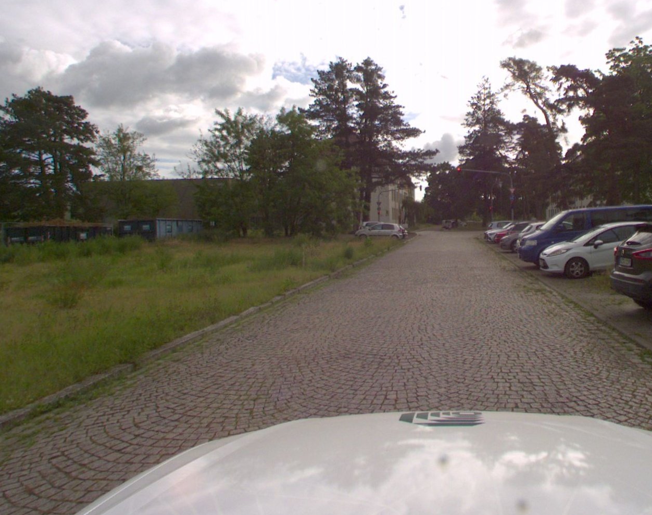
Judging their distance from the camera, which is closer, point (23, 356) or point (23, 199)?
point (23, 356)

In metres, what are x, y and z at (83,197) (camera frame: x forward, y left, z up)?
(70.64, 29.03, 7.71)

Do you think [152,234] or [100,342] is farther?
[152,234]

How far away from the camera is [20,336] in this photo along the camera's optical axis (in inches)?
330

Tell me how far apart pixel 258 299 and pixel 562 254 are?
7989mm

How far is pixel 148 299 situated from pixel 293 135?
27002mm

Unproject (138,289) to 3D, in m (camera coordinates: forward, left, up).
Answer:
(13.81, 4.39, -0.72)

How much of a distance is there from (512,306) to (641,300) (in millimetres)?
2266

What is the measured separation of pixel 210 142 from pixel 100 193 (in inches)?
1290

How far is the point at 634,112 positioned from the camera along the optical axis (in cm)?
4135

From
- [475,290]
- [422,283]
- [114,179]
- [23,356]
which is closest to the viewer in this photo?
[23,356]

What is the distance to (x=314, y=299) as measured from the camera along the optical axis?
11.1m

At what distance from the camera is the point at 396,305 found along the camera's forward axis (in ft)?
30.8

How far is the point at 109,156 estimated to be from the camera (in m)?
67.3

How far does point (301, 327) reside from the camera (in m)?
7.99

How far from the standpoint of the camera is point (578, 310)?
8.47m

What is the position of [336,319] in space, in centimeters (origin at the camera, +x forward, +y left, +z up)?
(857, -26, -100)

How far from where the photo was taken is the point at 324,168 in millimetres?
38738

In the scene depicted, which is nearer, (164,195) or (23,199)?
(23,199)

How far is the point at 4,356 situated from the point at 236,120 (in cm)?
3422

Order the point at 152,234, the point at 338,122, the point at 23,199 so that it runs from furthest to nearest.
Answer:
the point at 23,199 > the point at 338,122 > the point at 152,234

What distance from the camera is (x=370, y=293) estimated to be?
37.2 feet

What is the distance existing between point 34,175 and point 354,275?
201 feet
